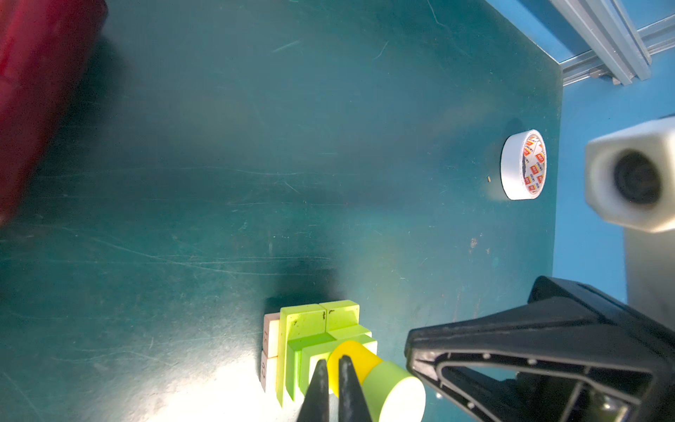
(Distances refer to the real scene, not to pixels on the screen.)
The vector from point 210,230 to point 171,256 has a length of 0.025 m.
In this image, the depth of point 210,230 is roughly 0.156 m.
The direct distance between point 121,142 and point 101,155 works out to 0.011 m.
